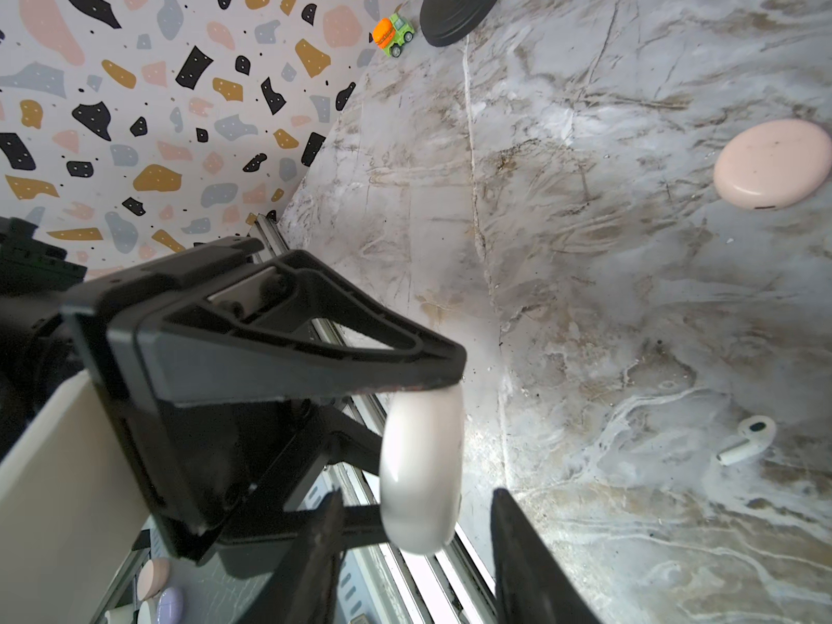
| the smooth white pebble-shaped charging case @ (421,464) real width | 2 cm |
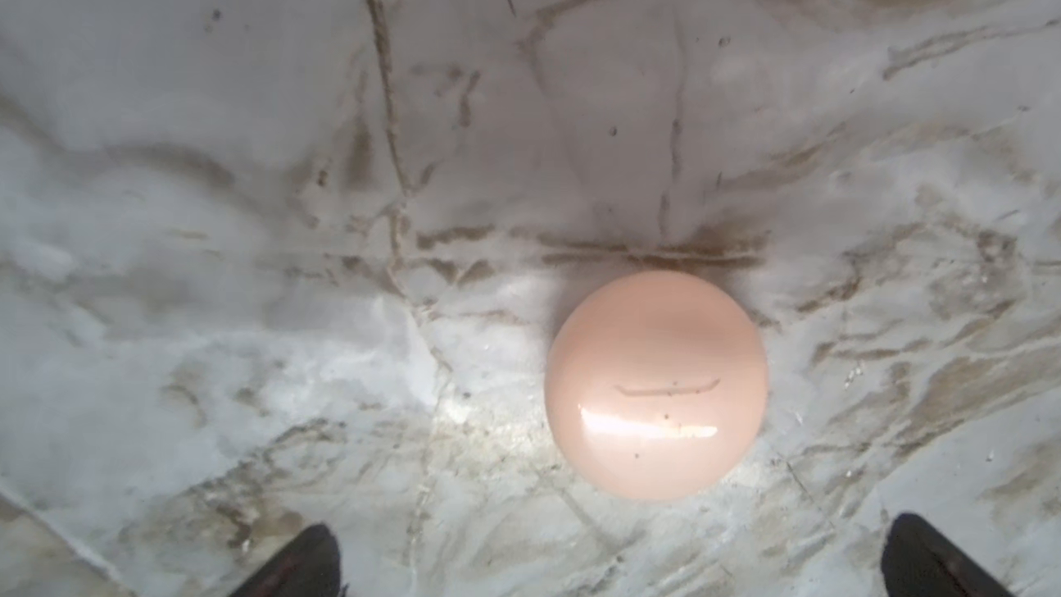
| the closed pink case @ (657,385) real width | 5 cm |
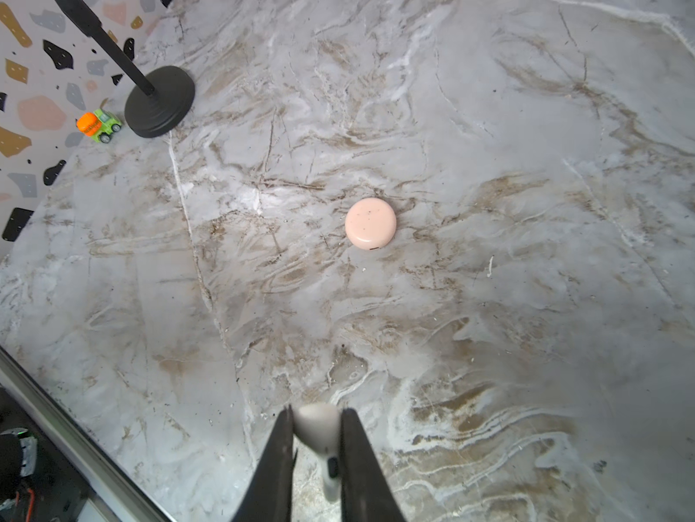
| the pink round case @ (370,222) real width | 5 cm |
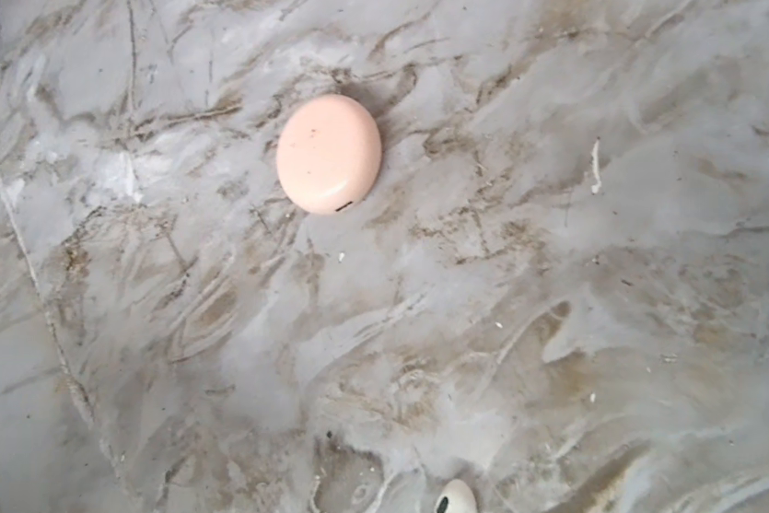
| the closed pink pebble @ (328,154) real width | 5 cm |
